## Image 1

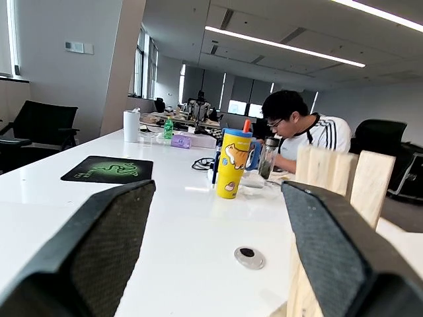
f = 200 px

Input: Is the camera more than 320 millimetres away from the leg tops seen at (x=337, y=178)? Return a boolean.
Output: false
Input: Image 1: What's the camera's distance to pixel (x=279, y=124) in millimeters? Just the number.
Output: 1105
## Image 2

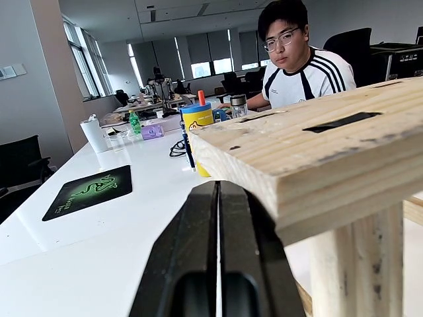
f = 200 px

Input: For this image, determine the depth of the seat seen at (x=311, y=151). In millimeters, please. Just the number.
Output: 74
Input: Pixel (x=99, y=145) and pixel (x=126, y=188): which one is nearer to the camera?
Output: pixel (x=126, y=188)
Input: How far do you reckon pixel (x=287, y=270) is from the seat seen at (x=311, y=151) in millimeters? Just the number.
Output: 43
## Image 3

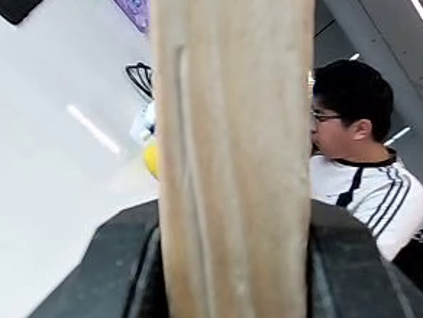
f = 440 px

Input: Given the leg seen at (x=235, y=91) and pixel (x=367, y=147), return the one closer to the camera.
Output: leg seen at (x=235, y=91)
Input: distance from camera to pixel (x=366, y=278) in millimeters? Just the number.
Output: 62
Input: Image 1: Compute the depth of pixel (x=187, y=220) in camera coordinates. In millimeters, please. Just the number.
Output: 455
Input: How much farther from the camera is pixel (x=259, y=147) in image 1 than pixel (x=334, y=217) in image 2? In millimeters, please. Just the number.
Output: 562
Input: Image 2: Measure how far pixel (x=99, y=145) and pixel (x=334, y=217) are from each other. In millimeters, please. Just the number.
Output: 1186
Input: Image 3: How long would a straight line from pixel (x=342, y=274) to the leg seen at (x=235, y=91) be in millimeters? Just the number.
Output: 31
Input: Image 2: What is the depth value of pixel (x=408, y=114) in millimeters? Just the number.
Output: 88
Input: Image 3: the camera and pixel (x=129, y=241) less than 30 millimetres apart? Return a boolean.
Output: false
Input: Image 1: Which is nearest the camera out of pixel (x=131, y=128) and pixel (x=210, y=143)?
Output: pixel (x=131, y=128)
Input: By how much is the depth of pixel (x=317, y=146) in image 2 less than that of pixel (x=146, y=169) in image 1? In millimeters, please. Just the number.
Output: 656
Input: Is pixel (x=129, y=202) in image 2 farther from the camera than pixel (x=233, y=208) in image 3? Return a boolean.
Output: true
